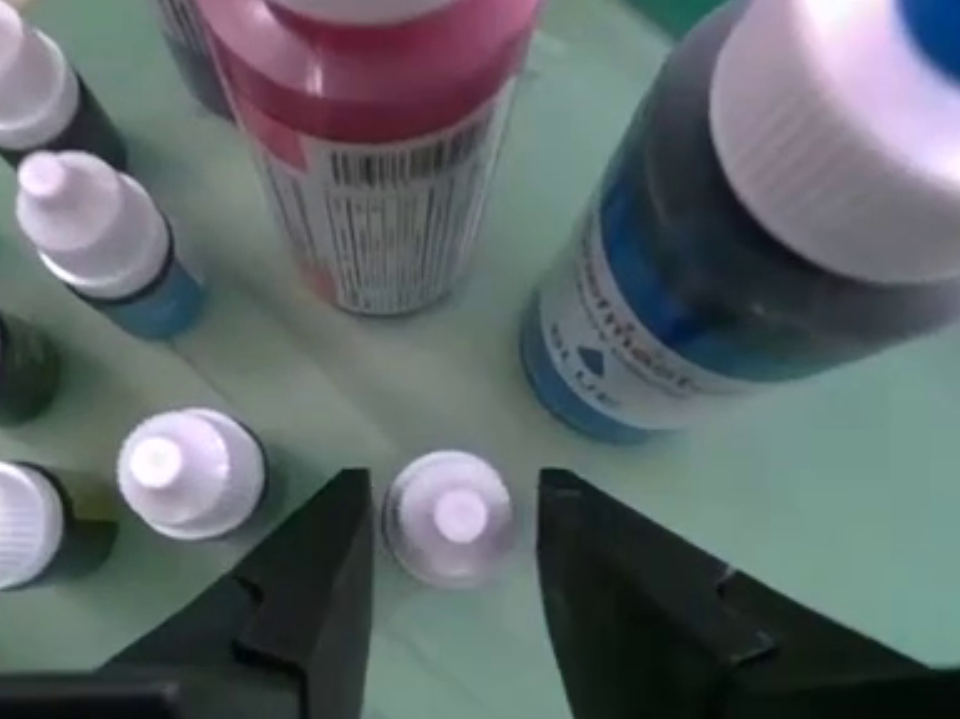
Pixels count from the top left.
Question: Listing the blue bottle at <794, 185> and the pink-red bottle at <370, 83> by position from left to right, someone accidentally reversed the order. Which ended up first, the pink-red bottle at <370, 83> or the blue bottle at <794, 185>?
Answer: the blue bottle

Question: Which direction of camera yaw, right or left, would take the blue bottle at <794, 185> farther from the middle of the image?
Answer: left

